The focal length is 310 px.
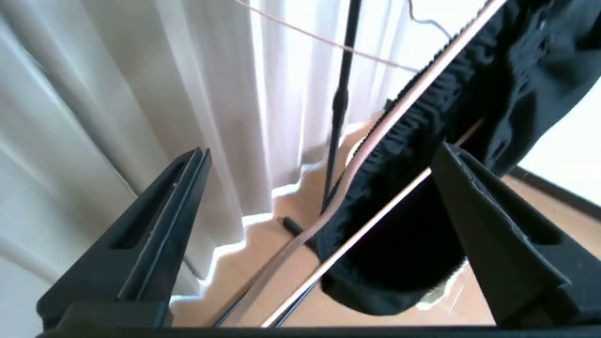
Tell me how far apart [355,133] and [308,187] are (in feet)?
1.14

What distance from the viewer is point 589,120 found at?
4.168 ft

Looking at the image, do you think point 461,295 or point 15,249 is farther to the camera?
point 461,295

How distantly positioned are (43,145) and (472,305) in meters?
1.46

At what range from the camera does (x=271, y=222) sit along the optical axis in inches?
55.60

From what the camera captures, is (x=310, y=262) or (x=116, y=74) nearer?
(x=116, y=74)

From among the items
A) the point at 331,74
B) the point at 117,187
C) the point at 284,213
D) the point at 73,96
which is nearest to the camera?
the point at 73,96

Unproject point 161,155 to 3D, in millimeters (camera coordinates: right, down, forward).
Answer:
(-316, -37, 702)

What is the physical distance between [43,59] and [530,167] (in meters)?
1.95

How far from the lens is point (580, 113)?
1275 millimetres

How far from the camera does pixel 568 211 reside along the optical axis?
150.2 cm

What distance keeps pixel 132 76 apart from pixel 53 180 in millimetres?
233

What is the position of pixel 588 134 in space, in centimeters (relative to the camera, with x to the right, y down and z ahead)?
(126.5, -16.1, 130.4)

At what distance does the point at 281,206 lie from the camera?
57.15 inches

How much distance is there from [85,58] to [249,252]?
1006 millimetres

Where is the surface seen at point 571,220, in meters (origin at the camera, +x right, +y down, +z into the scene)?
(1.344, 0.238, 1.470)

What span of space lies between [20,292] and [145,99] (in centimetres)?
45.9

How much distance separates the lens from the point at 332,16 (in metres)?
0.83

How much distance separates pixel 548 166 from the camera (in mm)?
1498

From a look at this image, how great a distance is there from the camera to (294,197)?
4.805ft

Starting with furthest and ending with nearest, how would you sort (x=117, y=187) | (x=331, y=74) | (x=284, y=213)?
(x=284, y=213) → (x=331, y=74) → (x=117, y=187)

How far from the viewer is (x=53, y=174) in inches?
20.86

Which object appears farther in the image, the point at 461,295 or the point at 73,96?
the point at 461,295
